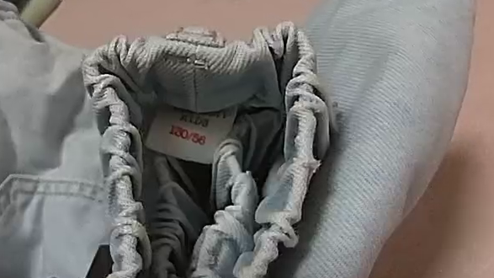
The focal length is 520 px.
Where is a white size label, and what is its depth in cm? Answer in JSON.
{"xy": [187, 136], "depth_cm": 10.9}
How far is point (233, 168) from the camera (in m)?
0.105
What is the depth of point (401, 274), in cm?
15.9
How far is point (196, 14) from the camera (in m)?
0.306
